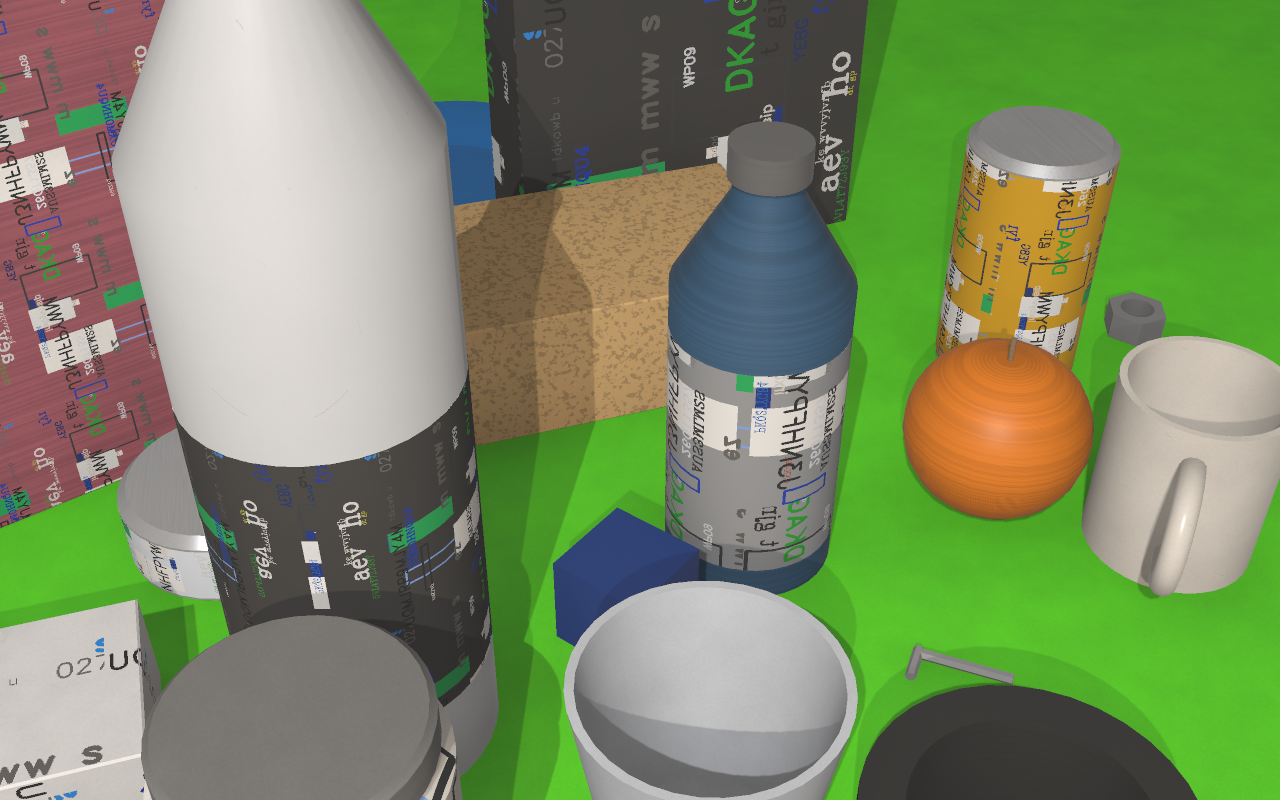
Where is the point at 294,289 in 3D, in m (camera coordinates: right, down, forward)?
(-0.087, -0.028, 0.358)

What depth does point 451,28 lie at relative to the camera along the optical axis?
1.021 meters

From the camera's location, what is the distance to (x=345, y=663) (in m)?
0.368

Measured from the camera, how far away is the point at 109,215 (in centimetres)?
56.0

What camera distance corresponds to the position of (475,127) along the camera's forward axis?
0.874 meters

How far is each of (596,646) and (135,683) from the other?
162 mm

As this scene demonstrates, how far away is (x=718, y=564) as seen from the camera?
22.07 inches

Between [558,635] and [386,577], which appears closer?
[386,577]

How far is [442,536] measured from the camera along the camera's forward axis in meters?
0.432

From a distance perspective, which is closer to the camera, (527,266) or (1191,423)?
(1191,423)

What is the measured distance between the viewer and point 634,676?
462 millimetres

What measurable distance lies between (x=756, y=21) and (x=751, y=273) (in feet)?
0.861

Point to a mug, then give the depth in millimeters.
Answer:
(1185, 464), 528 millimeters

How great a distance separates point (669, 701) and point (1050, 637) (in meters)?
0.168

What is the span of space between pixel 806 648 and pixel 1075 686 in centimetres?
14.2

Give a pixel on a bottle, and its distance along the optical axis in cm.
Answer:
[758,370], 49.9 cm

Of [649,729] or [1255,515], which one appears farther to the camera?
[1255,515]

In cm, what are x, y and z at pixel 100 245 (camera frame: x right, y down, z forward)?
(-21.5, -6.1, 56.4)

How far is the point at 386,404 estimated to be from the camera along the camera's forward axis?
0.390m
